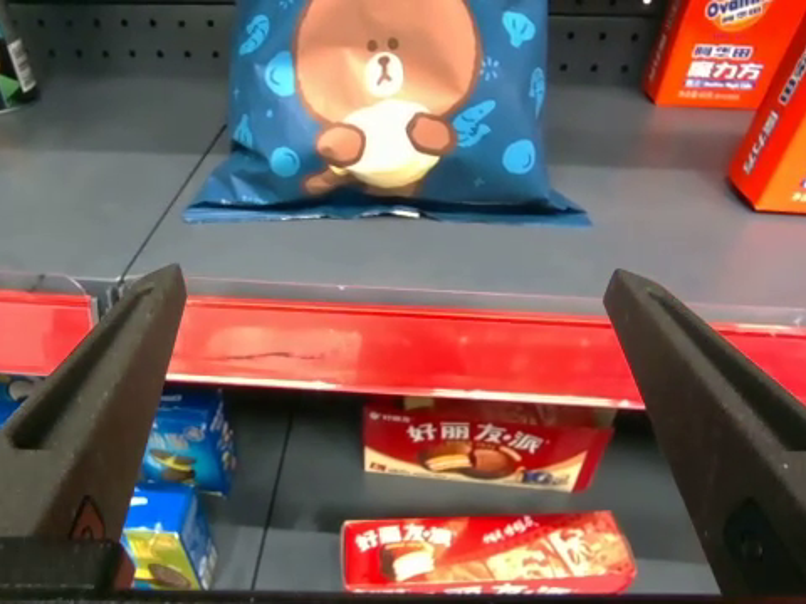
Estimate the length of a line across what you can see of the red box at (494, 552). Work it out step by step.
True size ≈ 24.9 cm
Edge pixels: (343, 552), (630, 552)
Apparent size = 630 - 343 = 287 px
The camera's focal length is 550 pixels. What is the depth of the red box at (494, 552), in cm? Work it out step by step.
Depth = focal length × true size / apparent size = 550 × 24.9 / 287 = 47.7 cm
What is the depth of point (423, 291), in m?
0.251
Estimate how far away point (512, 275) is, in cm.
25.8
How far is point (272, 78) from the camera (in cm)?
26.6
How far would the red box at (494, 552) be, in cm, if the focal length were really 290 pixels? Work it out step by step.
Depth = focal length × true size / apparent size = 290 × 24.9 / 287 = 25.2 cm
